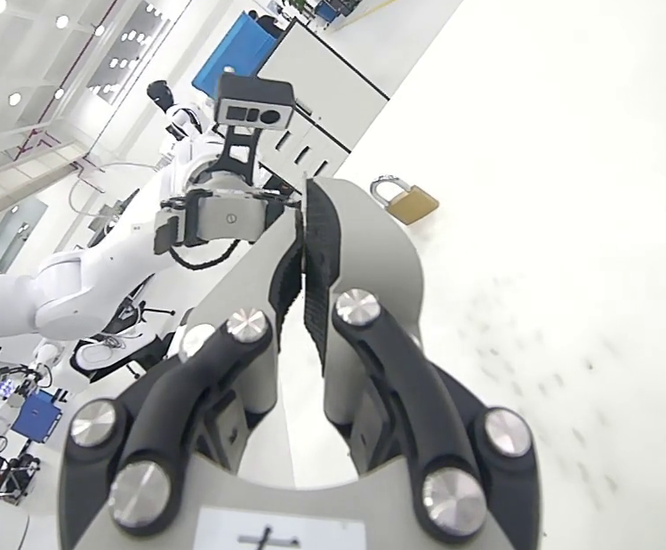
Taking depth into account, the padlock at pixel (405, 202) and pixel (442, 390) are 35.8 cm apart.
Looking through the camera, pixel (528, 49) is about 41.5 cm away.
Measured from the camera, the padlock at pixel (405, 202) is 42.1 cm away.
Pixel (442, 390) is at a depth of 7.9 cm.
